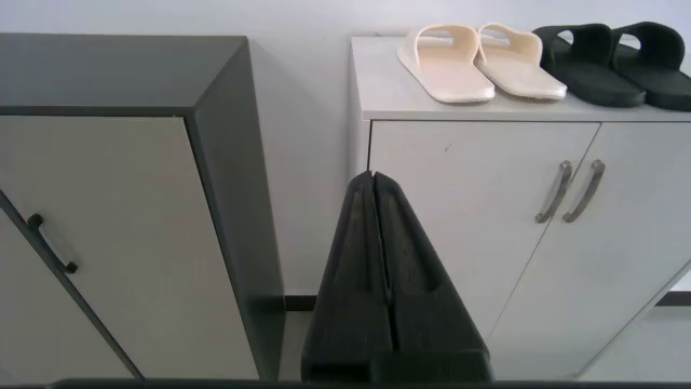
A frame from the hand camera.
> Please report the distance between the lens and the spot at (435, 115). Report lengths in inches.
~10.2 inches
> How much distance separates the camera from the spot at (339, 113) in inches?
~18.5 inches
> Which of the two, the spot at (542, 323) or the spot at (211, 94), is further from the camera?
The spot at (542, 323)
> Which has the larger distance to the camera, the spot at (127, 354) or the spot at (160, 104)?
The spot at (127, 354)
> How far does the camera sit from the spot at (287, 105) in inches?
~18.2 inches
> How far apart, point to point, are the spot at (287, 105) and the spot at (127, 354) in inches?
~15.7 inches
